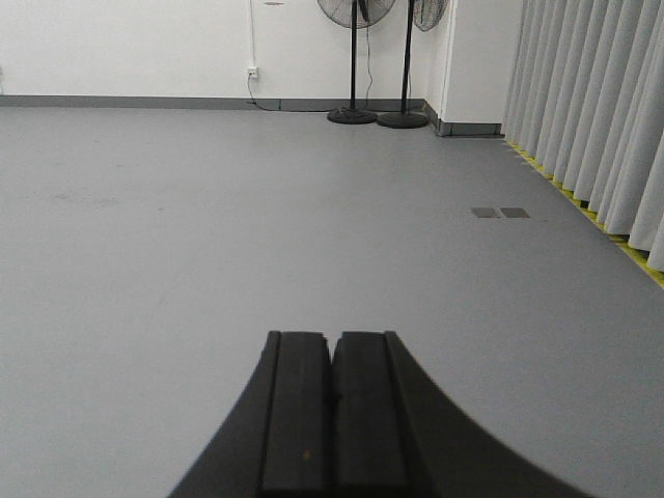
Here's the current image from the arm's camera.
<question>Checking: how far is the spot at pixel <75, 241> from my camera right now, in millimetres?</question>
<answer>2149 millimetres</answer>
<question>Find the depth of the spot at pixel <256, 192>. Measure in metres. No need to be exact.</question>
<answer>2.65 metres</answer>
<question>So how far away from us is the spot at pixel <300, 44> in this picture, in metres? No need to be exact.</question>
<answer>4.07 metres</answer>
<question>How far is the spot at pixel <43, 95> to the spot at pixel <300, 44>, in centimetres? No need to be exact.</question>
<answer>218 centimetres</answer>
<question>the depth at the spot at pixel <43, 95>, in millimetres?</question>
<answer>4283 millimetres</answer>
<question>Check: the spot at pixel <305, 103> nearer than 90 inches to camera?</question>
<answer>Nope</answer>
